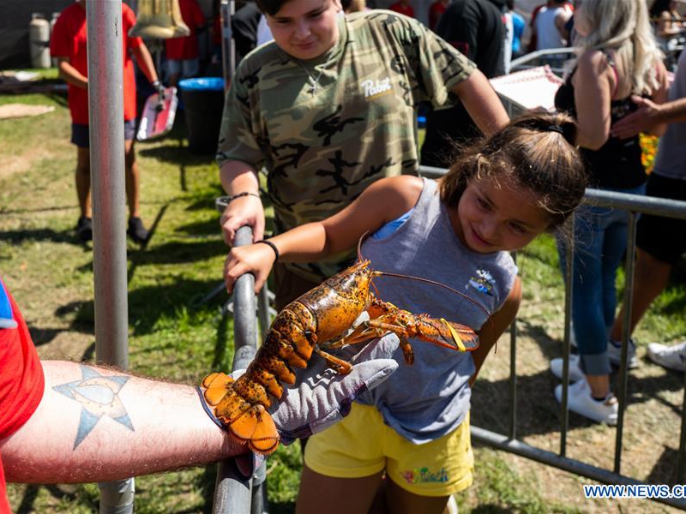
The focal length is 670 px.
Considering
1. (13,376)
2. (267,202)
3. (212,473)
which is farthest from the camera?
(267,202)

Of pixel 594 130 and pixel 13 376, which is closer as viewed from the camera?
pixel 13 376

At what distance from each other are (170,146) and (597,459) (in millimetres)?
8137

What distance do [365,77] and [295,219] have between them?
25.2 inches

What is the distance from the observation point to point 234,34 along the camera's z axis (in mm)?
7494

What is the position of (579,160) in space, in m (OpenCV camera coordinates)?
(0.76, -0.31, 2.16)

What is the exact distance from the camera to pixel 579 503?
131 inches

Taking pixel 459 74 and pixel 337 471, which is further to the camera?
pixel 459 74

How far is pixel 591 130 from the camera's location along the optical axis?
353 cm

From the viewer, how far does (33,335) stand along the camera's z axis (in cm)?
485

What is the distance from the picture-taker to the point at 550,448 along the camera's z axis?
376 cm

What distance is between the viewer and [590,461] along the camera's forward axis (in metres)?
3.61

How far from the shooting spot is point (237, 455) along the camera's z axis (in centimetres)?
131

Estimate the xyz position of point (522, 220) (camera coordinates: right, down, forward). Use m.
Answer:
(0.54, -0.11, 2.03)

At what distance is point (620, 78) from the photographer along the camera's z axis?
3.58 metres

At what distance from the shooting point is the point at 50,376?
1379 mm

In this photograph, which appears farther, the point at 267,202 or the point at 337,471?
the point at 267,202

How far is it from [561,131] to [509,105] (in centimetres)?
243

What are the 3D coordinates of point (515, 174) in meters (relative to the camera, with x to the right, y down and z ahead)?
(0.52, -0.25, 2.02)

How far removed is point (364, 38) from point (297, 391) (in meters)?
1.63

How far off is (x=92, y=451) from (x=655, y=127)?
11.3ft

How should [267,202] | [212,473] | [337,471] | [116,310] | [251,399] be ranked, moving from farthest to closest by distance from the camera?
[267,202] > [212,473] > [337,471] > [116,310] > [251,399]

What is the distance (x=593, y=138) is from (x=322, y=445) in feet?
7.56
